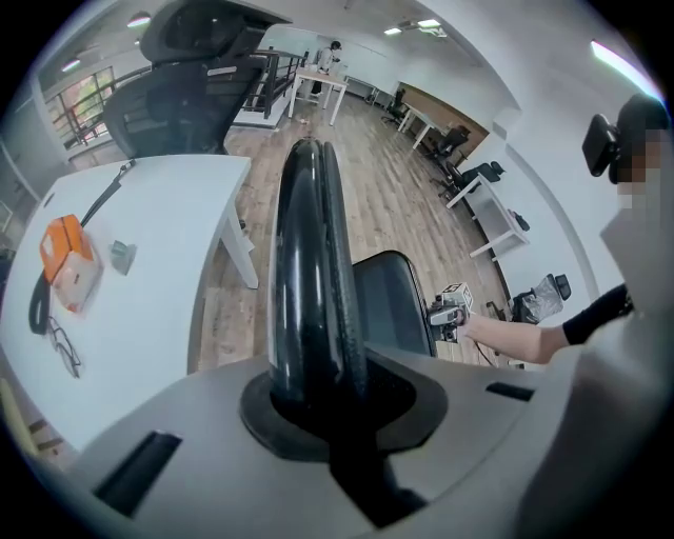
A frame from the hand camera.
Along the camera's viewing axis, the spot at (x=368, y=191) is 1.64 meters out.
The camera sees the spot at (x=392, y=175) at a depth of 2.03 meters.
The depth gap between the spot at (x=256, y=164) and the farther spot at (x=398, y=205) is 0.43 meters.
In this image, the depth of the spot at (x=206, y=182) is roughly 0.22 meters.
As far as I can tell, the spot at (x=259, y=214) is 1.10 meters from the camera.
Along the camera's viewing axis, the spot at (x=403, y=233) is 1.54 meters out.
